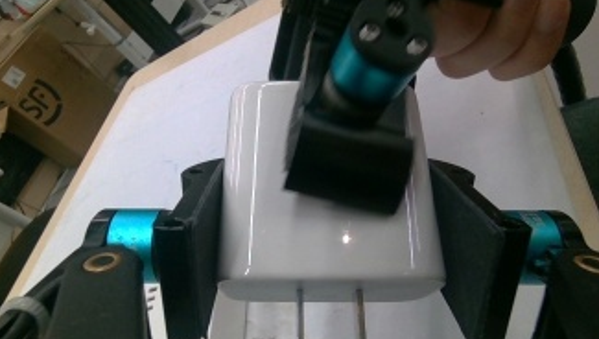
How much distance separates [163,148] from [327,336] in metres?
0.30

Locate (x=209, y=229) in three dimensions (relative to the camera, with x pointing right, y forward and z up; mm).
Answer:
(-19, 84, -13)

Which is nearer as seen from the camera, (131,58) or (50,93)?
(131,58)

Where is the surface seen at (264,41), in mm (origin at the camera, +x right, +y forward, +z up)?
(-40, 457, 145)

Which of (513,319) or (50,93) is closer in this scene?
(513,319)

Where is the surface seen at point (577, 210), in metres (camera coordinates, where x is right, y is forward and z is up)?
(0.122, 0.177, -0.018)

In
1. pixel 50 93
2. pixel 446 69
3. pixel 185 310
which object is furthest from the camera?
pixel 50 93

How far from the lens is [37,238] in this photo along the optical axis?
3.491 ft

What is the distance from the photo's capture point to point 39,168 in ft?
8.22

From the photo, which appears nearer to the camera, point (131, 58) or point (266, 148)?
point (266, 148)

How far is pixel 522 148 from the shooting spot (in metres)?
0.21

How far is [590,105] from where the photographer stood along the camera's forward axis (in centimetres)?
30.4

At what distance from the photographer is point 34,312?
0.07m

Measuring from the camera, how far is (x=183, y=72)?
1.768 feet

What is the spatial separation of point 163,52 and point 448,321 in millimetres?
1472

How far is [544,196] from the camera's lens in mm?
188

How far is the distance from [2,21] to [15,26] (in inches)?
3.04

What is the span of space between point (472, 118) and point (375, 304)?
123 millimetres

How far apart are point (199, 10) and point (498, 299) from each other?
3061mm

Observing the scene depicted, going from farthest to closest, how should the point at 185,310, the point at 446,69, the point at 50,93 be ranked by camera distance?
the point at 50,93 > the point at 446,69 > the point at 185,310

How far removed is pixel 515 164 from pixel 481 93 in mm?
59

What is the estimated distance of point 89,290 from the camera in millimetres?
61

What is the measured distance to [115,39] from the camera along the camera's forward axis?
2.19 metres
